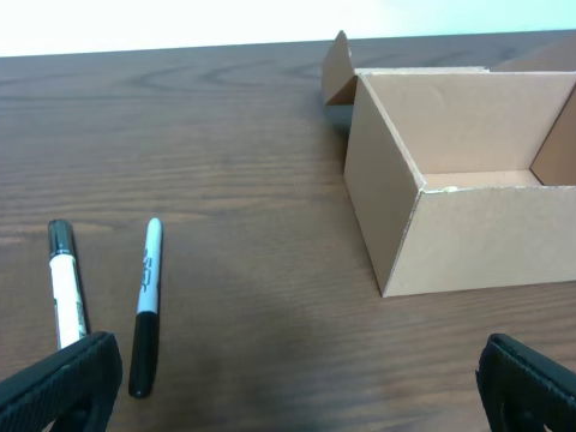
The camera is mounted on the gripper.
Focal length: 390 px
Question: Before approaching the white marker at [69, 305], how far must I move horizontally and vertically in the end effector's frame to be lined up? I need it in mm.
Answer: 139mm to the left, 81mm down

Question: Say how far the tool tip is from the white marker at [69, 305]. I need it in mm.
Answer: about 200mm

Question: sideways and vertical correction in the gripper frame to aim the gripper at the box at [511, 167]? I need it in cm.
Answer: 21.3cm to the right, 5.2cm down

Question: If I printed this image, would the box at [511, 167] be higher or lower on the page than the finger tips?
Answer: higher

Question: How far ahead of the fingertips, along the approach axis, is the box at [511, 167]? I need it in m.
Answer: about 0.295m

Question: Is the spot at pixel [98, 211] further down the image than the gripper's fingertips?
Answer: no

